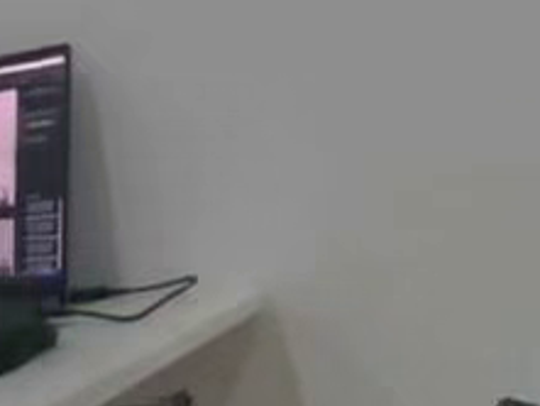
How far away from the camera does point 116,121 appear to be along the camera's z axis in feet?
2.644

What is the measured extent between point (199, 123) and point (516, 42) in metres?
0.301

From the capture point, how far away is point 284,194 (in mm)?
747

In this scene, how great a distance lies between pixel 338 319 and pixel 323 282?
0.119 feet

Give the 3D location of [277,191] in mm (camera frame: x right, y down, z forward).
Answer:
(8, -10, 749)

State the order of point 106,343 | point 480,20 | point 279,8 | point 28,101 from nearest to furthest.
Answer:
point 106,343 < point 480,20 < point 279,8 < point 28,101

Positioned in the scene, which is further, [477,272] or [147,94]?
[147,94]

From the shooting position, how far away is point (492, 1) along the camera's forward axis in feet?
2.183

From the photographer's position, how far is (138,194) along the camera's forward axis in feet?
2.634

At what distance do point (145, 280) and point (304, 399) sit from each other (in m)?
0.197

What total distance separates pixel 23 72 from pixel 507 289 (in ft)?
1.668

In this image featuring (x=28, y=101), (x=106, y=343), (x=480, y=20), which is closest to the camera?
(x=106, y=343)

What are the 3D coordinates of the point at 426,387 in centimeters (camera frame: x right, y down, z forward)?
(14.1, 16.5, 71.1)

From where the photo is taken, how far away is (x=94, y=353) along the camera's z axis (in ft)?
1.883

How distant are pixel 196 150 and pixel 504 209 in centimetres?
29.3

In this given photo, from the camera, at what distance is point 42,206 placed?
782mm

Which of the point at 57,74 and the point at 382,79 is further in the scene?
the point at 57,74

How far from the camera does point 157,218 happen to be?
79.7 cm

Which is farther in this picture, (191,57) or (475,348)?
(191,57)

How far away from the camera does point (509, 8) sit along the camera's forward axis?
2.169ft

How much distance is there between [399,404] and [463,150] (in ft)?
0.773

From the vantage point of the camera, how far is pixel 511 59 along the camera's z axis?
66.3cm

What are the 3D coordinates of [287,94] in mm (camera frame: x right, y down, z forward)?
(17, -99, 738)
